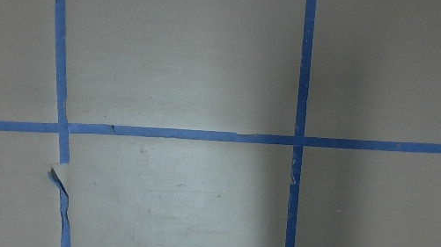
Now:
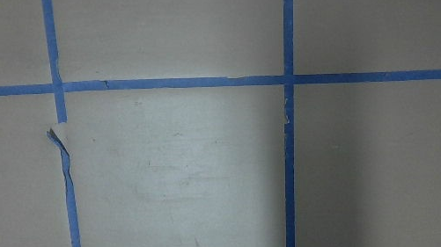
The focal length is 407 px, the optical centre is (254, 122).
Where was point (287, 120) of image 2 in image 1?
[293, 181]
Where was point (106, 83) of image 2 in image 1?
[113, 128]
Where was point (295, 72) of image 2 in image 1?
[306, 134]
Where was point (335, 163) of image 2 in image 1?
[338, 227]
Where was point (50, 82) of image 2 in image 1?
[56, 121]
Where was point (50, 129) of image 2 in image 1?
[51, 169]
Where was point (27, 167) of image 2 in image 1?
[24, 204]
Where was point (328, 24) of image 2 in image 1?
[344, 90]
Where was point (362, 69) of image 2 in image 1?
[373, 136]
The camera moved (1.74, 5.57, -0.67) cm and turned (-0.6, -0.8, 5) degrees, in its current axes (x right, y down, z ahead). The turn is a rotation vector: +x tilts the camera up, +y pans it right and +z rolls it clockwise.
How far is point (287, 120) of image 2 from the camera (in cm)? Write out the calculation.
Same point in image 1: (293, 181)
Lens distortion: small
With the camera's turn undone = (293, 181) rotated by (0.6, 0.8, -5) degrees = (303, 173)
Parallax in y = 173 − 120 = 53 px
Pixels from centre = 173 − 122 = 51 px
Depth = (focal length × move down − pixels from centre × move ahead) ÷ parallax = (407 × 5.57 − 51 × (-0.67)) ÷ 53 = (2266.99 − (-34.17)) ÷ 53 = 2301.16 ÷ 53 = 43.4 cm
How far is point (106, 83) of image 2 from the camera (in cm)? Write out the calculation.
Same point in image 1: (113, 128)
Lens distortion: small
With the camera's turn undone = (113, 128) rotated by (0.6, 0.8, -5) degrees = (120, 136)
Parallax in y = 136 − 83 = 53 px
Pixels from centre = 136 − 122 = 14 px
Depth = (focal length × move down − pixels from centre × move ahead) ÷ parallax = (407 × 5.57 − 14 × (-0.67)) ÷ 53 = (2266.99 − (-9.38)) ÷ 53 = 2276.37 ÷ 53 = 43.0 cm
